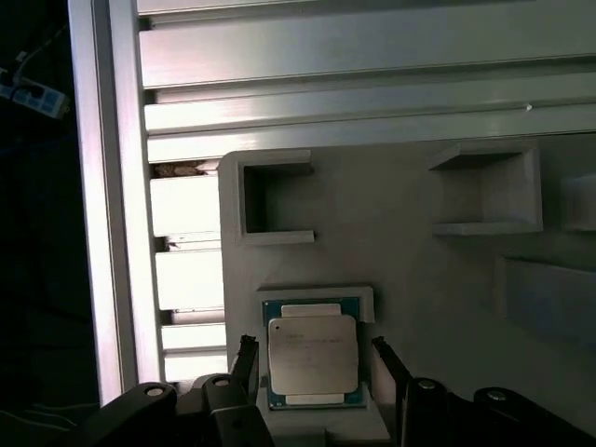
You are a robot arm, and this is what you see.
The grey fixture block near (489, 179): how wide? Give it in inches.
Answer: Around 1.9 in
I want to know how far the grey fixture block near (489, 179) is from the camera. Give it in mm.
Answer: Around 179 mm
